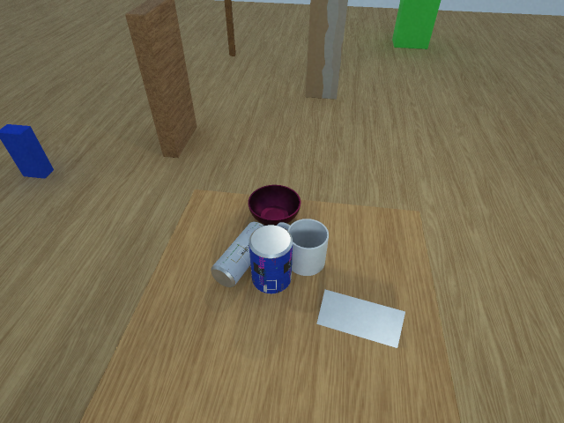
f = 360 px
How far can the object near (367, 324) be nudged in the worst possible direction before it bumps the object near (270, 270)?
3 inches
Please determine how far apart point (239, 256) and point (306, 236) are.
6 inches
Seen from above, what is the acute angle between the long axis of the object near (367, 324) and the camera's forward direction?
72°
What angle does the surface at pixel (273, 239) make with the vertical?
90°
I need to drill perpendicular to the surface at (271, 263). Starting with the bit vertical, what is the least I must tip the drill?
90°
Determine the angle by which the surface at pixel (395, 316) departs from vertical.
50°
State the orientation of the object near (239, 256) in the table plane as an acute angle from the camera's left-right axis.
61°
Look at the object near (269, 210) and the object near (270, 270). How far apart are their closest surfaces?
3 inches
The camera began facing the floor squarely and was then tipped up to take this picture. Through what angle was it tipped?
46°
